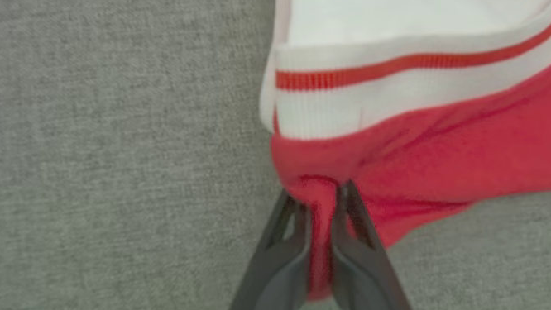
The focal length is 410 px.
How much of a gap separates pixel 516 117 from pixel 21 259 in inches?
5.81

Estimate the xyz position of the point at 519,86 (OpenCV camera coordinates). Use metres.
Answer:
(0.074, -0.021, 0.116)

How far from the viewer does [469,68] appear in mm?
113

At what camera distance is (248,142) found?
11.5 cm

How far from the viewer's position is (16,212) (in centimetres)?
11.1

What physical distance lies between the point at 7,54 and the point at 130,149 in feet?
0.148

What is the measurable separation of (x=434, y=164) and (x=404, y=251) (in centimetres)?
2.7

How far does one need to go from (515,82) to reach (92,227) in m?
0.128

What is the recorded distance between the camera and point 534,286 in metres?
0.111

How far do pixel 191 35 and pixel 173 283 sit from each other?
0.071m

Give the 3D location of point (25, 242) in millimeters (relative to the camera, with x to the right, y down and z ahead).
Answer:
(-66, 23, 110)

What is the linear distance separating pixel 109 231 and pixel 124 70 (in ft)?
0.149

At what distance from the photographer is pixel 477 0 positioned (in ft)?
0.395

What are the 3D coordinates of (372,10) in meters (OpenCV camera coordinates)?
(0.028, -0.041, 0.114)

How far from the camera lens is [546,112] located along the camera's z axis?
12.1cm

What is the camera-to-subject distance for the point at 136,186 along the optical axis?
0.113m

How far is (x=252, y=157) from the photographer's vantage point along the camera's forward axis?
114 mm

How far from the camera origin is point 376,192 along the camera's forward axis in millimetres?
112
